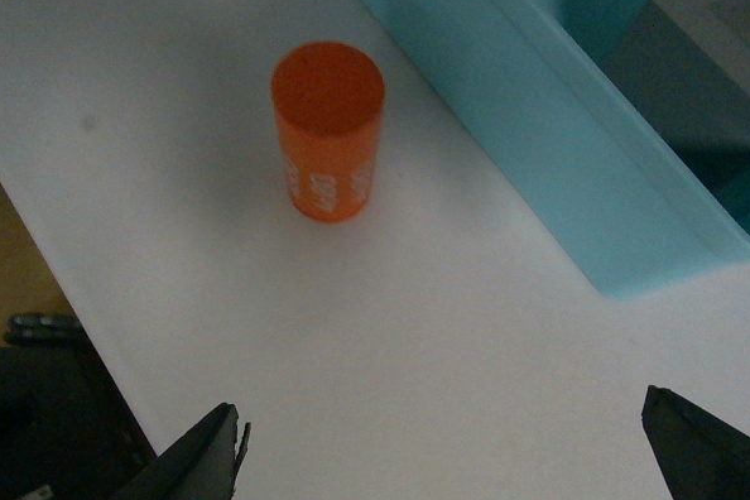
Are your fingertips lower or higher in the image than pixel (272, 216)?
Lower.
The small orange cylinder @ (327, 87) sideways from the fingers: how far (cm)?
Left 3.0cm.
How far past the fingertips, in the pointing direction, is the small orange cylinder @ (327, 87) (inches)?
5.7in.
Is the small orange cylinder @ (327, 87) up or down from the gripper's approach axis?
Up.
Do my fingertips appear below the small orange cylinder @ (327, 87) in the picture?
Yes.
